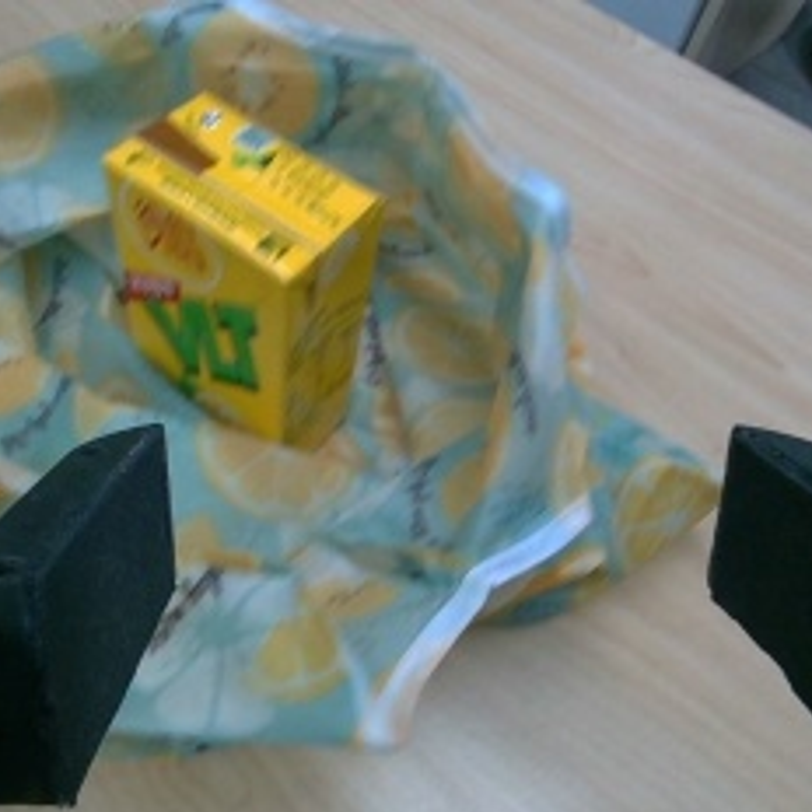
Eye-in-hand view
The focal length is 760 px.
The carton seen at (239, 264) less wide than 6.3 cm?
A. No
B. Yes
A. No

